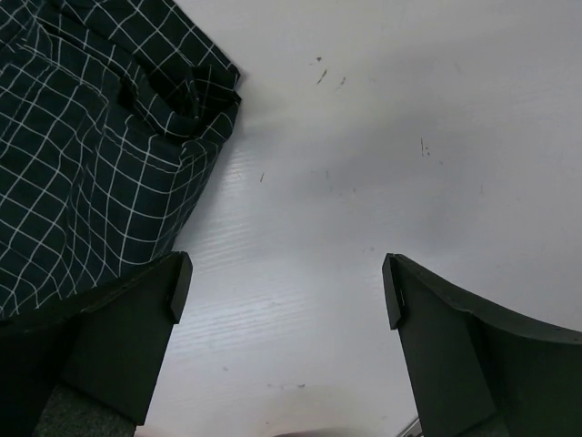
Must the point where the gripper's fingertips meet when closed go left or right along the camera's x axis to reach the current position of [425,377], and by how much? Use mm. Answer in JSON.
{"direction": "right", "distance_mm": 44}

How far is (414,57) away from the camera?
24.0cm

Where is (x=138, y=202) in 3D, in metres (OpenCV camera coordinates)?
(-0.094, -0.008, 0.209)

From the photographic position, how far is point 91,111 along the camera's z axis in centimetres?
23.7

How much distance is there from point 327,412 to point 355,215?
0.567 feet

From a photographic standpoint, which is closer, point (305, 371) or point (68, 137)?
point (68, 137)

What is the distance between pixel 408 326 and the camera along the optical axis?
125 millimetres

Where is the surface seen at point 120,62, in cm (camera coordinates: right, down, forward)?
(-11.6, -10.0, 23.0)

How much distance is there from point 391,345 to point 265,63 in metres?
0.234

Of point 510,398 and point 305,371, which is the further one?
point 305,371

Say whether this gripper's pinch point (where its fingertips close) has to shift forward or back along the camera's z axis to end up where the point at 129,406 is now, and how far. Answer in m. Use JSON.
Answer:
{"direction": "back", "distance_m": 0.045}

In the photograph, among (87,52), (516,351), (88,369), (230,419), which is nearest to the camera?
(516,351)

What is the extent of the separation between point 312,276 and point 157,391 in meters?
0.165

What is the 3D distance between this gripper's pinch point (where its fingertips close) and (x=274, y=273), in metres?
0.128

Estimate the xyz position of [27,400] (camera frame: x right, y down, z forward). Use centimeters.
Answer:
(-5.1, 3.5, 6.7)

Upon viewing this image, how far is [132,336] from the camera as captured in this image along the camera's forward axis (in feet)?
0.347

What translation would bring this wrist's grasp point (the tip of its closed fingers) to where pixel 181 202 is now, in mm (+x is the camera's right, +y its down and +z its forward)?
(-68, -27, 74)

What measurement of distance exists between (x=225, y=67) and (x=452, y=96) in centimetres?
15.7

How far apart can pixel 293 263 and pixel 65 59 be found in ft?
0.677

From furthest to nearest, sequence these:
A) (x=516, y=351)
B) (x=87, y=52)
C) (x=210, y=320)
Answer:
(x=210, y=320) > (x=87, y=52) > (x=516, y=351)

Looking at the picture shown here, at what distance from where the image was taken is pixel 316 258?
0.271 metres

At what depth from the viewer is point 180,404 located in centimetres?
29.9

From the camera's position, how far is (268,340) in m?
0.286

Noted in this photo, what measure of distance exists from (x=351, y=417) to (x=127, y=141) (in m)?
0.277

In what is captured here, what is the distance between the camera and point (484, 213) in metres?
0.264

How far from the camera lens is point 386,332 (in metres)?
0.285
